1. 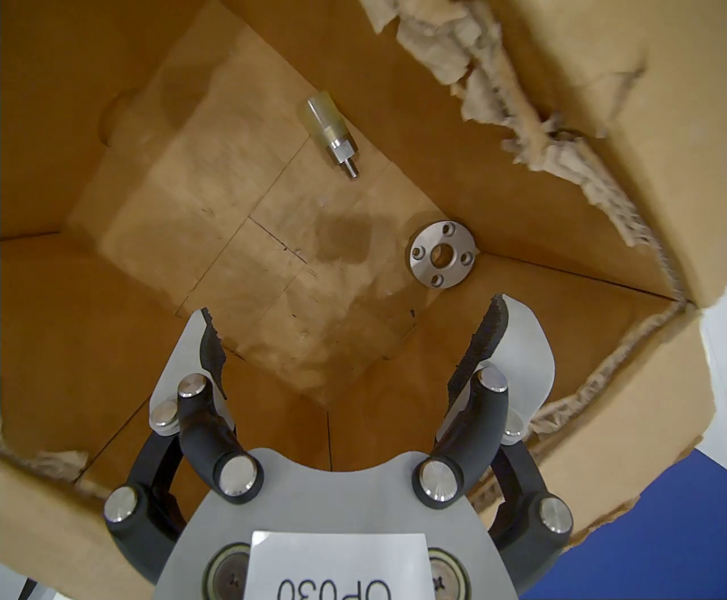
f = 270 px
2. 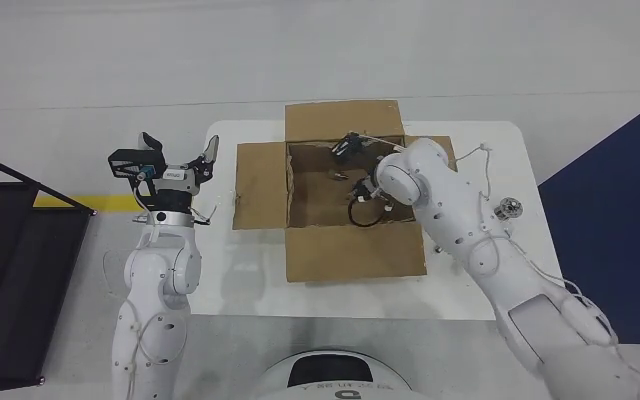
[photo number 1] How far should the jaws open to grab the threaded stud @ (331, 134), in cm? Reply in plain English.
I'd estimate 2.3 cm.

